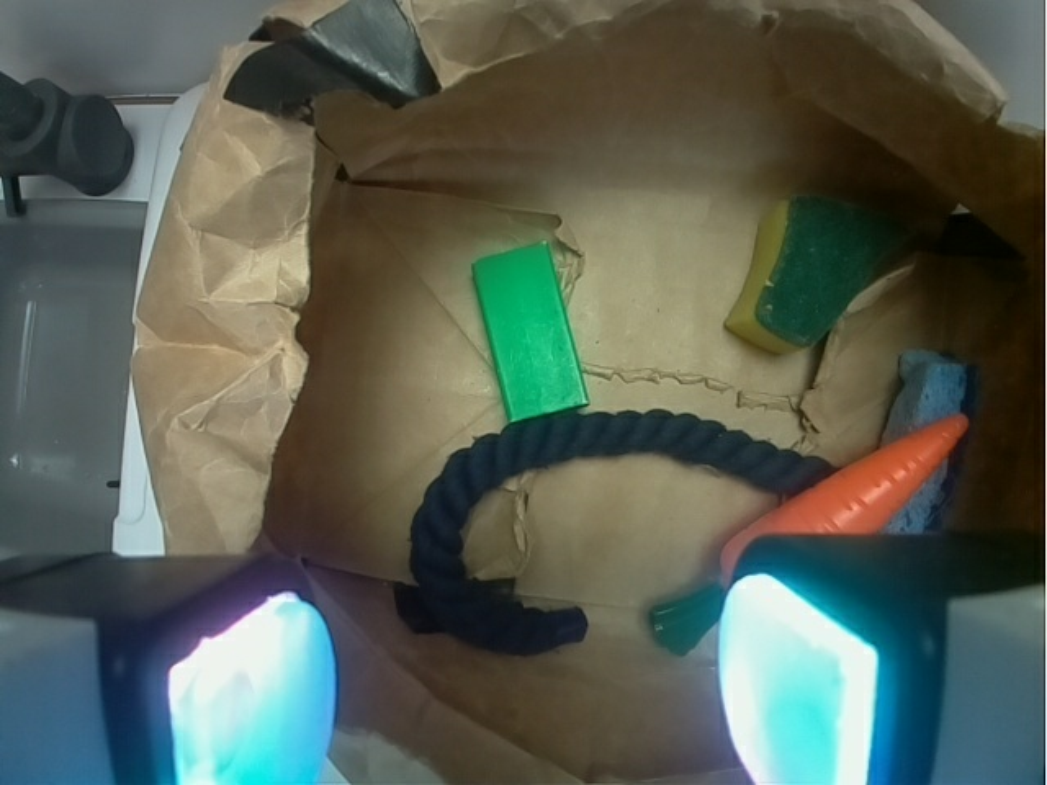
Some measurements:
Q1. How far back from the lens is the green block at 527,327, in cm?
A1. Somewhere near 19.3 cm.

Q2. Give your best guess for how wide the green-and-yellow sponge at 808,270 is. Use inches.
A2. About 2.4 in, judging by the image.

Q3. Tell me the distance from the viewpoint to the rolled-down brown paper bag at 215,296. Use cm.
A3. I'd say 10.8 cm.

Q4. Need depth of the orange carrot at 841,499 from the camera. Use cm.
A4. Approximately 17.4 cm.

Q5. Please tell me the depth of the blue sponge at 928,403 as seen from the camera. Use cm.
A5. Depth: 17.6 cm.

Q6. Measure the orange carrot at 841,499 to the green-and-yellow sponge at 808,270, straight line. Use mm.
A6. Around 78 mm.

